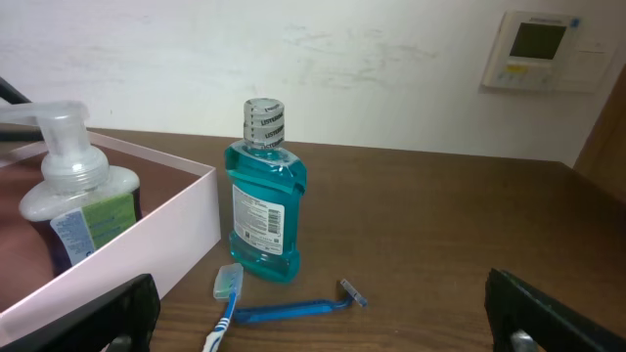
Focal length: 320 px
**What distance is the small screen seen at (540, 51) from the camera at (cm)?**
Roughly 54.8 cm.

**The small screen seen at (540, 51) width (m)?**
Probably around 0.057 m.

